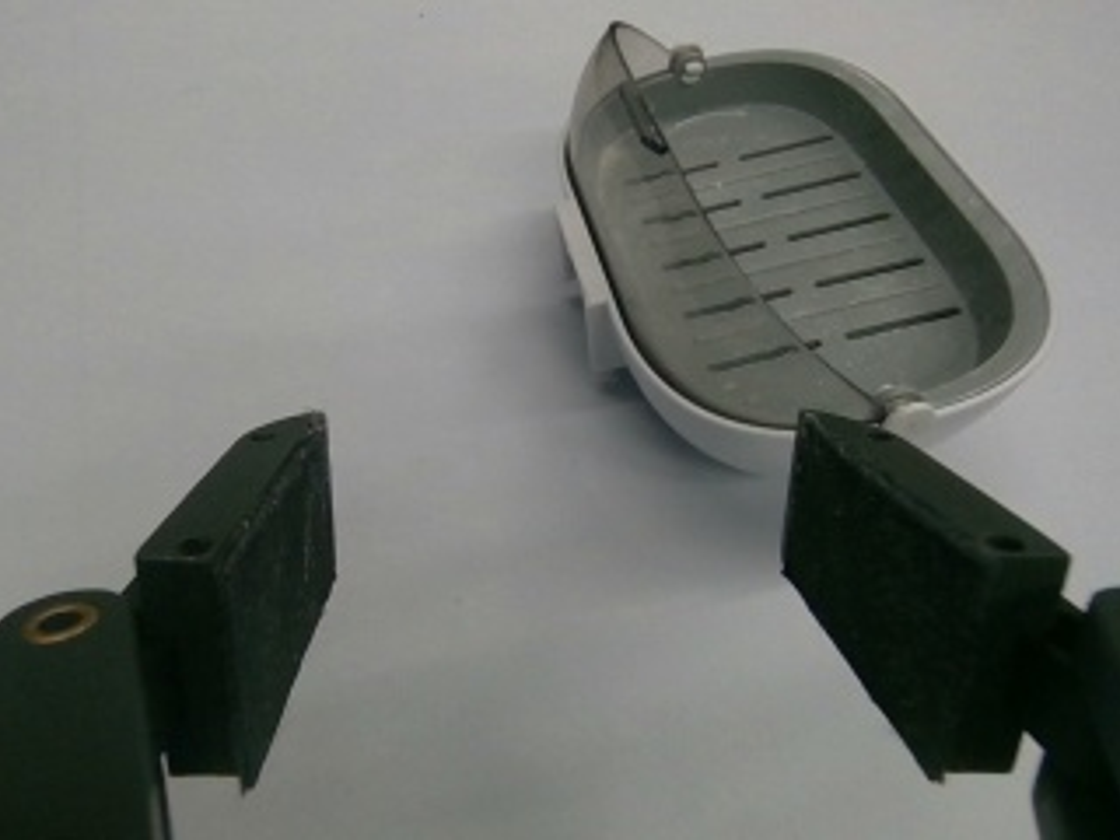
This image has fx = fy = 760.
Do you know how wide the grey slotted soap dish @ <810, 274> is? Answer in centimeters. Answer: About 10.1 cm
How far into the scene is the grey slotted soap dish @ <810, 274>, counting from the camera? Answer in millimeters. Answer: About 180 mm
